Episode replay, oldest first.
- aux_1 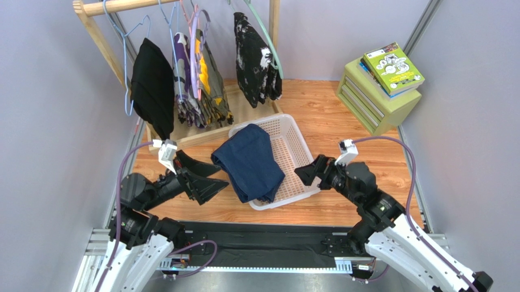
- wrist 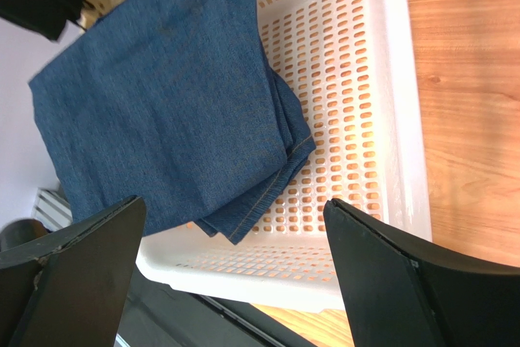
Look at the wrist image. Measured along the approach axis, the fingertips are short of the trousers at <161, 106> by 6.4 inches.
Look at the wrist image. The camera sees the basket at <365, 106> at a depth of 11.6 inches.
